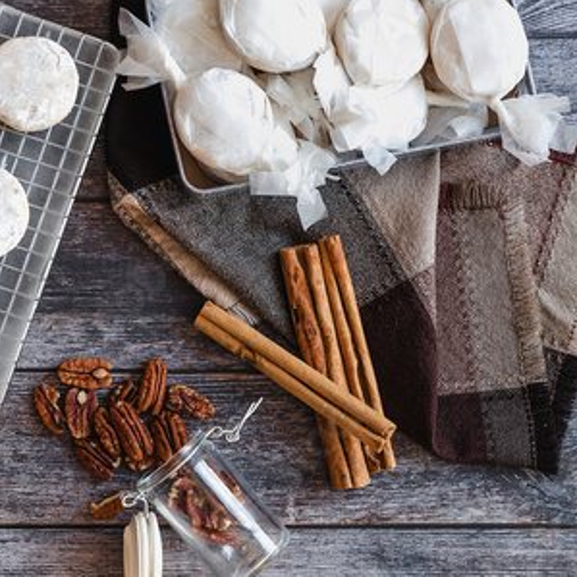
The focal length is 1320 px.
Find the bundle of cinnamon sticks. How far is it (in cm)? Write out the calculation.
Location: (323, 361)
Edge pixels: (280, 253), (369, 481)
Size in pixels = √((369 - 280)² + (481 - 253)²) = 245 px
Actual size ≈ 11.8 cm
Depth = focal length · actual size / size in pixels = 1320 · 11.8 / 245 = 63.6 cm
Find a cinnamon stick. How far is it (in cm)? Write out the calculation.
Location: (319, 365)
Edge pixels: (286, 249), (346, 489)
Size in pixels = √((346 - 286)² + (489 - 249)²) = 247 px
Actual size ≈ 11.9 cm
Depth = focal length · actual size / size in pixels = 1320 · 11.9 / 247 = 63.6 cm
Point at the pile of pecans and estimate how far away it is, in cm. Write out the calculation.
Location: (120, 415)
Edge pixels: (35, 406), (209, 417)
Size in pixels = √((209 - 35)² + (417 - 406)²) = 174 px
Actual size ≈ 8.4 cm
Depth = focal length · actual size / size in pixels = 1320 · 8.4 / 174 = 63.7 cm
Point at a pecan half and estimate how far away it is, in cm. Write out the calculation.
Location: (132, 431)
Edge pixels: (116, 404), (143, 458)
Size in pixels = √((143 - 116)² + (458 - 404)²) = 60 px
Actual size ≈ 2.9 cm
Depth = focal length · actual size / size in pixels = 1320 · 2.9 / 60 = 63.8 cm
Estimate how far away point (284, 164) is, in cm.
60.1
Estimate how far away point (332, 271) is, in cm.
64.0
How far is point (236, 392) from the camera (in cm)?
65.1
